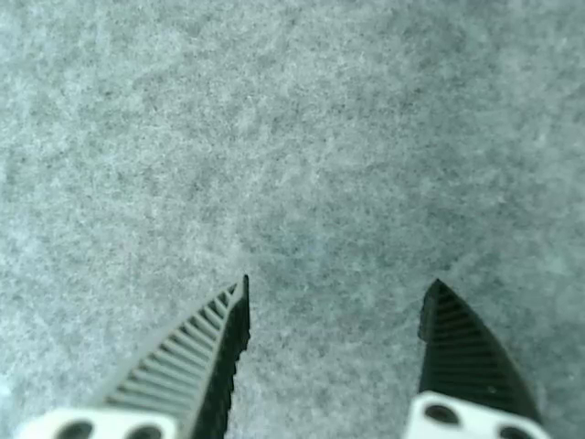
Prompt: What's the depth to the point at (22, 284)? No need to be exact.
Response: The camera is 15cm from the point at (22, 284).

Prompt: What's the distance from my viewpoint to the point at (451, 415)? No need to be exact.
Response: Approximately 7cm.

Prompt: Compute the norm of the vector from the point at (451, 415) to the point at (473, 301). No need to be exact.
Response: approx 8cm

